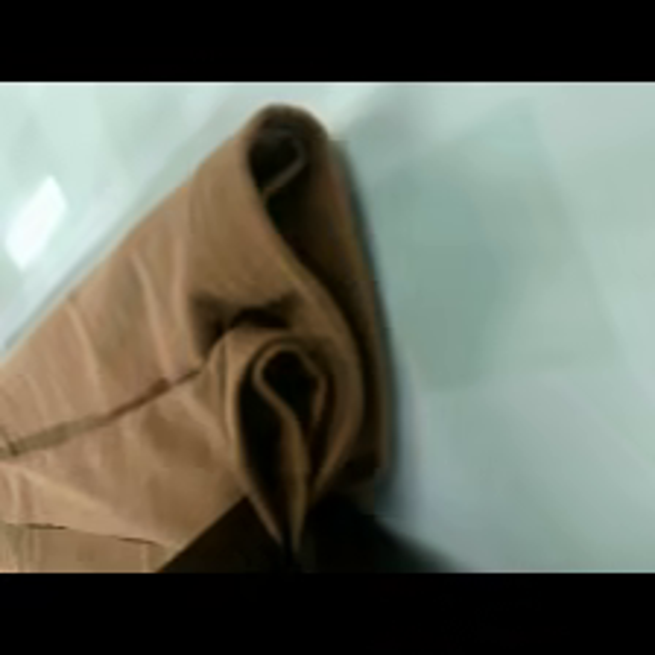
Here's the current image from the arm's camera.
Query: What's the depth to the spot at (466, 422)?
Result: 13.2 cm
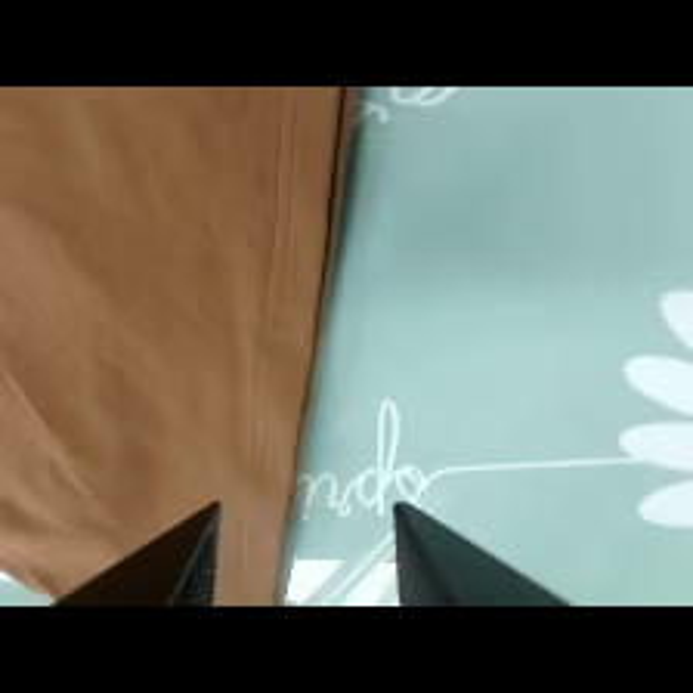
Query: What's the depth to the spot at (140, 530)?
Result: 35.1 cm
